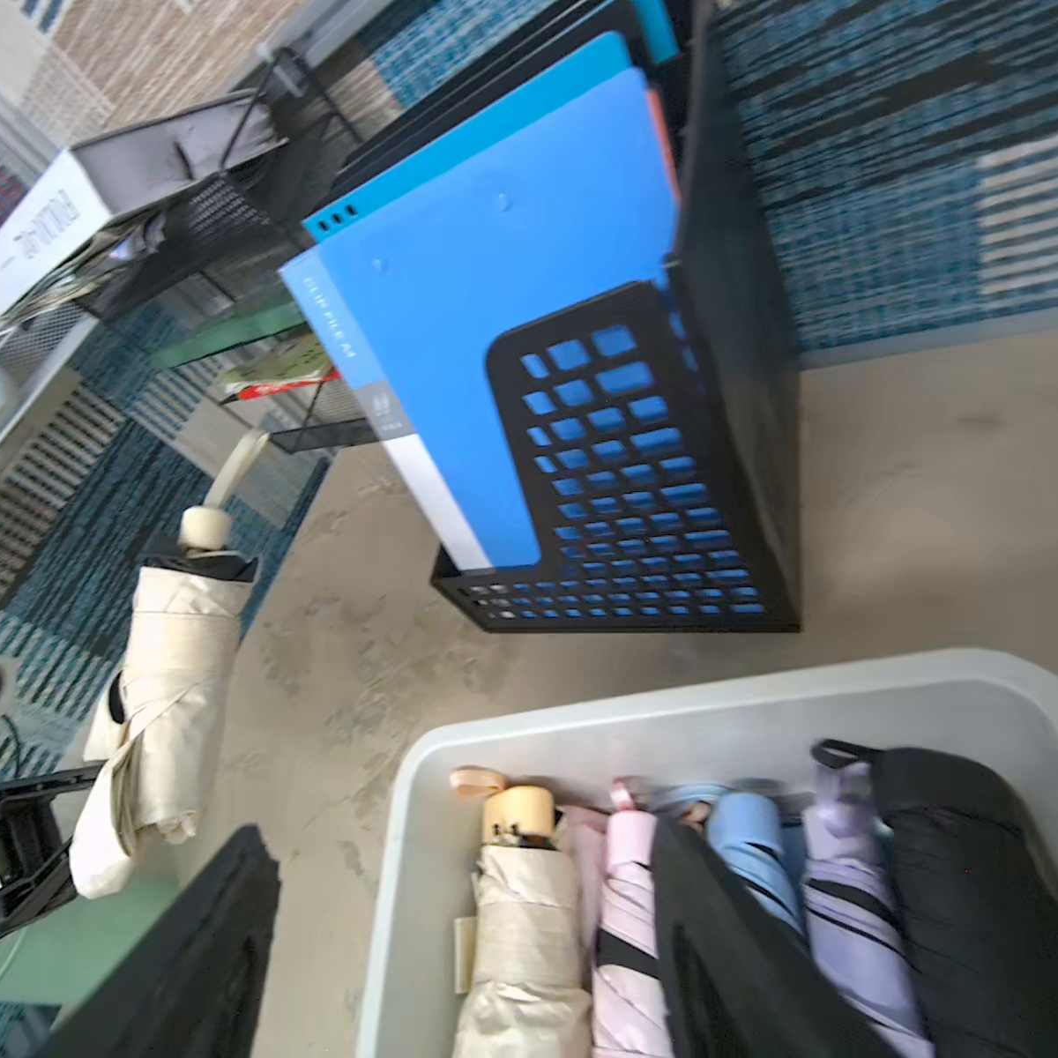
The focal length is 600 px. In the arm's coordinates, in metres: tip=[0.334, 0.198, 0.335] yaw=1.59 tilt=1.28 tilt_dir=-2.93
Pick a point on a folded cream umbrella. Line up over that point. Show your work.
Folded cream umbrella: pixel (174, 661)
Where the gripper would land: (819, 1048)
Error right in the image ≈ -0.231 m
Error up in the image ≈ 0.143 m
Image right, in the arm's axes = (cos(yaw), sin(yaw)) = (cos(1.59), sin(1.59)) = (-0.019, 1.000)
Image up, in the arm's axes = (-sin(yaw), cos(yaw)) = (-1.000, -0.019)
Move = error right × image right + error up × image up = -0.231 × (-0.019, 1.000) + 0.143 × (-1.000, -0.019) = (-0.139, -0.234) m
Goal = tip + move = (0.334, 0.198) + (-0.139, -0.234) = (0.195, -0.036) m
Distance to move = √((-0.139)² + (-0.234)²) = 0.272 m
Lined up to begin with (within 0.02 m)? 0.272 ≥ 0.02, so no
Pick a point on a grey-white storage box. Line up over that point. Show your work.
Grey-white storage box: pixel (726, 694)
Where the gripper would land: (819, 1048)
Error right in the image ≈ 0.026 m (as if seen from straight overhead; perspective puts the point's pixel left of the landing spot)
Error up in the image ≈ 0.100 m
Image right, in the arm's axes = (cos(yaw), sin(yaw)) = (cos(1.59), sin(1.59)) = (-0.019, 1.000)
Image up, in the arm's axes = (-sin(yaw), cos(yaw)) = (-1.000, -0.019)
Move = error right × image right + error up × image up = 0.026 × (-0.019, 1.000) + 0.100 × (-1.000, -0.019) = (-0.100, 0.024) m
Goal = tip + move = (0.334, 0.198) + (-0.100, 0.024) = (0.234, 0.222) m
Distance to move = √((-0.100)² + 0.024²) = 0.103 m
Lined up to begin with (within 0.02 m)? 0.103 ≥ 0.02, so no
